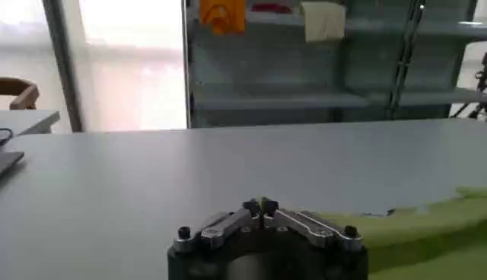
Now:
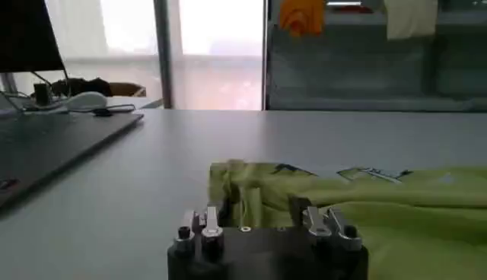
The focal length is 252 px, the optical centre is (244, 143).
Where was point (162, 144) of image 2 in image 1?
[52, 209]
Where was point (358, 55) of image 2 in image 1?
[278, 51]
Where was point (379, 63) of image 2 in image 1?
[297, 60]
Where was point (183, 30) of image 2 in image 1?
[82, 13]
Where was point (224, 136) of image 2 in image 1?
[141, 181]
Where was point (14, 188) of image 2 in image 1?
out of view
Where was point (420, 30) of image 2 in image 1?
[332, 33]
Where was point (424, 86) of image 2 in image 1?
[336, 82]
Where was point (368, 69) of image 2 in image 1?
[288, 65]
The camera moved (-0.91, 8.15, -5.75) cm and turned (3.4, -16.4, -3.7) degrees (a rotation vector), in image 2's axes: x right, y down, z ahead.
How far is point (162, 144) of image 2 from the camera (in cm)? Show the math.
Same point in image 1: (52, 209)
Lens distortion: small
With the camera's turn undone = (52, 209) rotated by (-3.4, 16.4, 3.7) degrees = (142, 205)
Disparity in y = 205 - 144 = 61 px
Pixels from centre = 205 - 143 = 62 px
Depth = (focal length * move down - pixels from centre * move ahead) / disparity = (252 * 8.15 - 62 * (-5.75)) / 61 = (2053.8 - (-356.5)) / 61 = 2410.3 / 61 = 39.5 cm
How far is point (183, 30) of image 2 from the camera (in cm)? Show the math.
Same point in image 1: (82, 13)
Lens distortion: small
With the camera's turn undone = (82, 13) rotated by (-3.4, 16.4, 3.7) degrees = (180, 39)
Disparity in y = 39 - 30 = 9 px, too small to triangulate
Depth ≈ 167.8 cm
